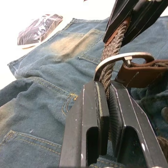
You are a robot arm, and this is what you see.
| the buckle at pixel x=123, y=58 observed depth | 3 in |
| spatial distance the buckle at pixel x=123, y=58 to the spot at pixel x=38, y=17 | 25 in |
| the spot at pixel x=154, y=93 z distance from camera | 4 in |
